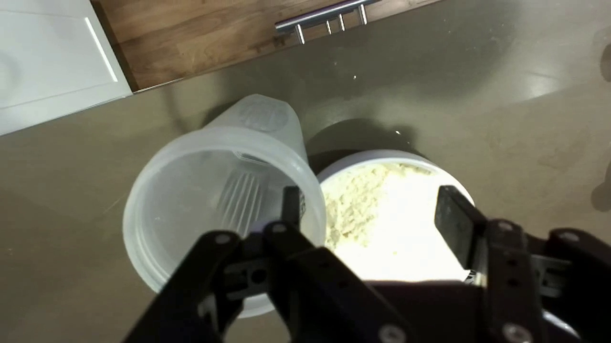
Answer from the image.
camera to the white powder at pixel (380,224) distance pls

29.3 centimetres

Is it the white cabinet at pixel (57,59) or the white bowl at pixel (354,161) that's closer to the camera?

the white bowl

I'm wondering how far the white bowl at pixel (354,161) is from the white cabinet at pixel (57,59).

85.1 centimetres

